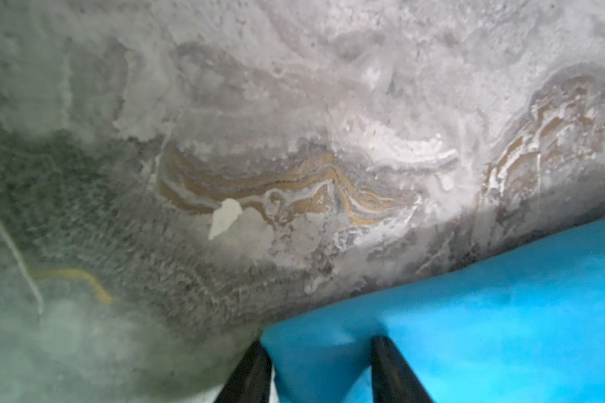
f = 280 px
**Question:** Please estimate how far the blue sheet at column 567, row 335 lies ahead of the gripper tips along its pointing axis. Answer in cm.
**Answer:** 1.7 cm

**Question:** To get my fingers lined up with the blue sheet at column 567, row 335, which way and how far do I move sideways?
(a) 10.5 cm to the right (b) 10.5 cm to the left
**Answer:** (a)

